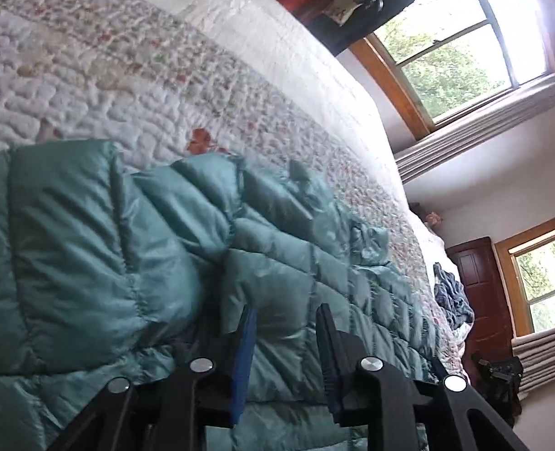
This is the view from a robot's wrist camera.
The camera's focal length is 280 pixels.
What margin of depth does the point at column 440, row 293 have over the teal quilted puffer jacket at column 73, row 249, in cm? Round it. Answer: 168 cm
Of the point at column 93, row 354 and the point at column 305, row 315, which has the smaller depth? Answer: The point at column 93, row 354
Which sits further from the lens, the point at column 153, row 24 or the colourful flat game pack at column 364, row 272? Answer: Colourful flat game pack not found
